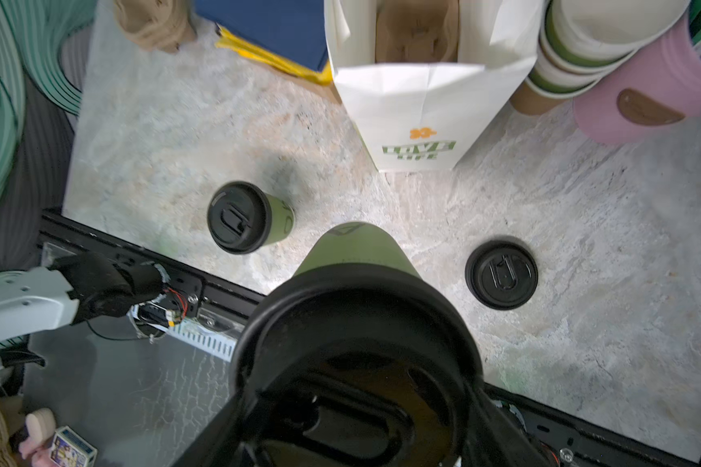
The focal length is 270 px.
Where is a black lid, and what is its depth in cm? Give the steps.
Pixel: (501, 270)
Endpoints: (483, 302), (520, 246)
Span in pixels = sqrt((520 - 483)^2 + (302 - 246)^2) = 67 px
True span: about 8.5 cm
Depth = focal length * true span / span in pixels = 270 * 8.5 / 67 = 34.3 cm
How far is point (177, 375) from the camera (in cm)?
50.6
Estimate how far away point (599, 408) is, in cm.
36.8
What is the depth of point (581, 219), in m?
0.366
